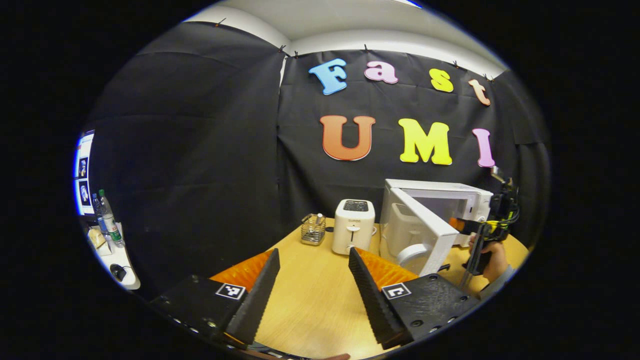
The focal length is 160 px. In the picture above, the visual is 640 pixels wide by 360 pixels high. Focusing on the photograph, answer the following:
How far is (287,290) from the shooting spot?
307 millimetres

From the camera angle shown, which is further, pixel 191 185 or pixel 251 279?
pixel 191 185

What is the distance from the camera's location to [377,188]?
2.860ft

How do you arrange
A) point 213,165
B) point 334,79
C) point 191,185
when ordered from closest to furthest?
point 191,185
point 213,165
point 334,79

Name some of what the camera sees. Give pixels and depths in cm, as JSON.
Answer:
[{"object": "table", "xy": [310, 295], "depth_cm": 29.2}]

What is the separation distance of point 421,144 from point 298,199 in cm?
85.4

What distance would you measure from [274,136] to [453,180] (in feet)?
3.834

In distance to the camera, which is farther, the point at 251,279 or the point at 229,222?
the point at 229,222

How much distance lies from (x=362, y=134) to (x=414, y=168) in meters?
0.384

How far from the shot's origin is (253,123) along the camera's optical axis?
0.797m

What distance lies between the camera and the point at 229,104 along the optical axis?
0.656 meters

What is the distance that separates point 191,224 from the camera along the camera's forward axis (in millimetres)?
567

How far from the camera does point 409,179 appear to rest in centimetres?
82.5

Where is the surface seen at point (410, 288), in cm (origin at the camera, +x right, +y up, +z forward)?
(4.9, -6.3, 5.6)

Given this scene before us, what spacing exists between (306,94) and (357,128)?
17.67 inches

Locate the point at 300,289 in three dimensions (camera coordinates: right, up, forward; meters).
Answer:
(-0.043, -0.299, 0.315)

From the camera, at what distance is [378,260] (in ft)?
0.347

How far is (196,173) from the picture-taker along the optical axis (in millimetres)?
586
